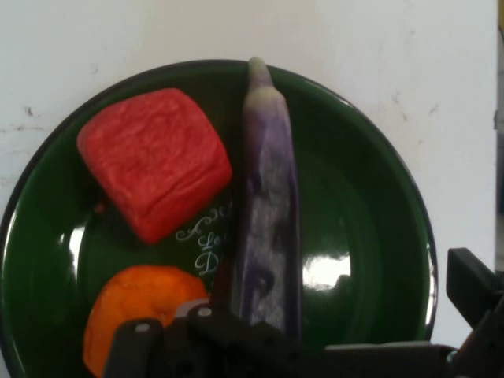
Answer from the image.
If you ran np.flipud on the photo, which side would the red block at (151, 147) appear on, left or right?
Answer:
Left.
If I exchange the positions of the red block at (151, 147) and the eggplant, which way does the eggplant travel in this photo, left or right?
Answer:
Left.
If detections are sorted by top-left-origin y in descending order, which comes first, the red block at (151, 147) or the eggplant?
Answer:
The eggplant.
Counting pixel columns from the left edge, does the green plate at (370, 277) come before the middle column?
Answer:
No.
